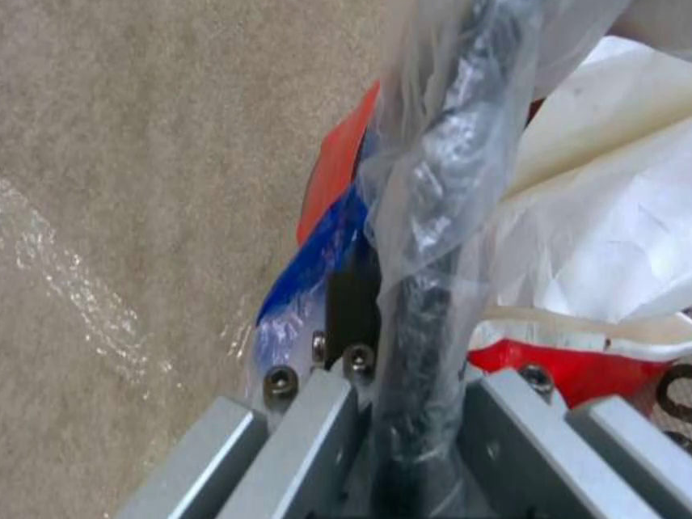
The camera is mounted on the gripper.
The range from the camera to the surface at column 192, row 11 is 458 millimeters.
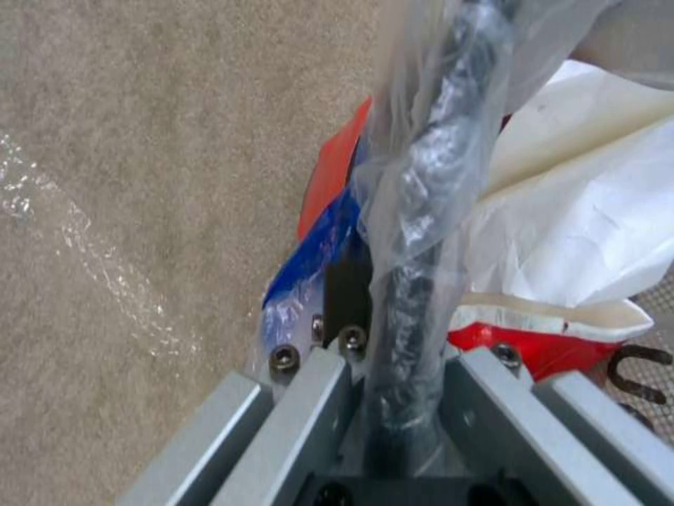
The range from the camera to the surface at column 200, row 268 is 390 millimeters.
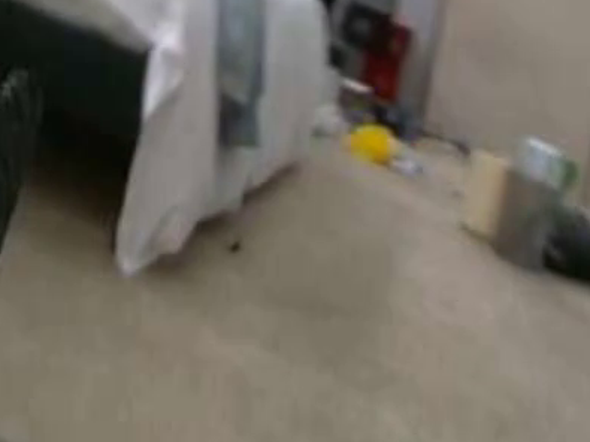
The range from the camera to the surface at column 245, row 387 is 1302 millimeters.
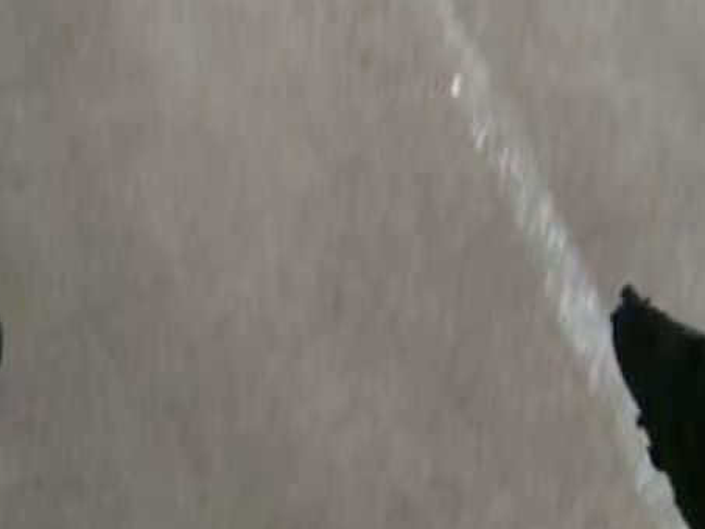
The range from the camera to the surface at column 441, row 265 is 531 millimeters.
